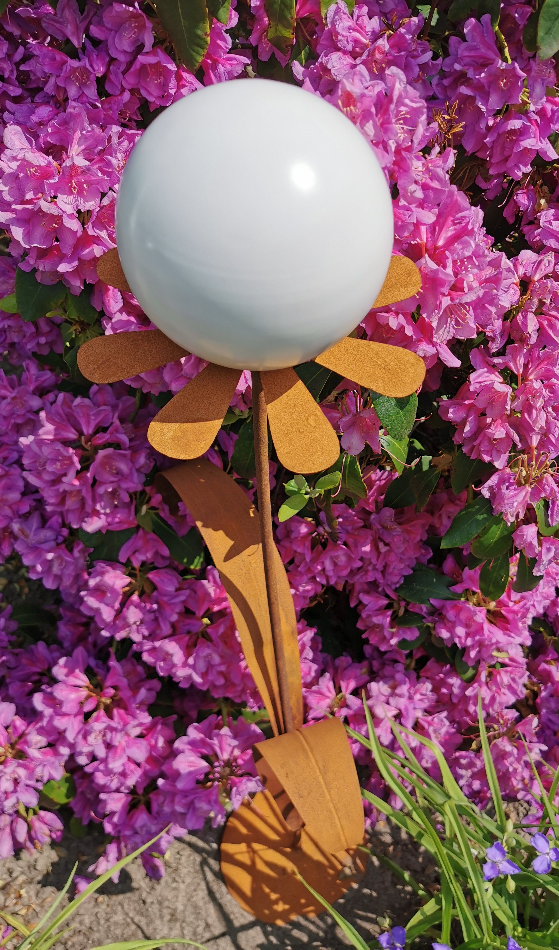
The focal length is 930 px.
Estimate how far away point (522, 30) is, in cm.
86.7
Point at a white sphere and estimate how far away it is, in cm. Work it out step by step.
Pixel: (253, 224)
Edge pixels: (219, 85), (290, 364)
Size in the image = sqrt((290 - 219)^2 + (364 - 85)^2) = 288 px
Physical size ≈ 18.3 cm
Depth = focal length * physical size / size in the image = 930 * 18.3 / 288 = 59.1 cm
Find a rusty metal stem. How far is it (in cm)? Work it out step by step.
Pixel: (269, 538)
Edge pixels: (255, 369), (286, 731)
Size in the image = sqrt((286 - 255)^2 + (731 - 369)^2) = 363 px
Physical size ≈ 31.6 cm
Depth = focal length * physical size / size in the image = 930 * 31.6 / 363 = 81.0 cm
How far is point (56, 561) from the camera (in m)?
1.02
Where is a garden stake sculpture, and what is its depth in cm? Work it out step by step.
Pixel: (295, 417)
Edge pixels: (238, 86), (295, 913)
Size in the image = sqrt((295 - 238)^2 + (913 - 86)^2) = 829 px
Physical size ≈ 61.0 cm
Depth = focal length * physical size / size in the image = 930 * 61.0 / 829 = 68.4 cm
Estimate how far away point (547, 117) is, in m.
0.87
